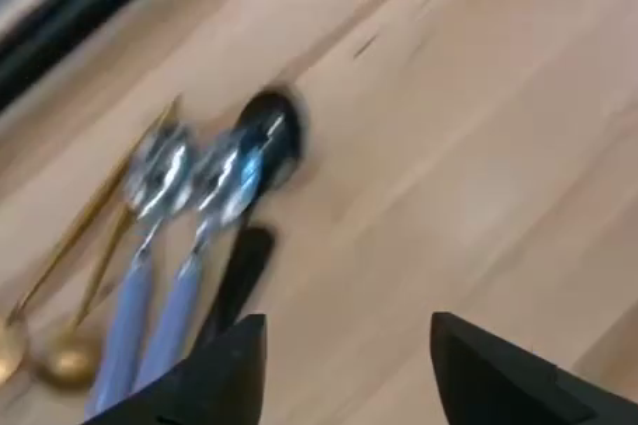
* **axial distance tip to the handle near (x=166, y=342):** 10.9 cm
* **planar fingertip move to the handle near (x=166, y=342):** Left 8.6 cm and down 6.7 cm
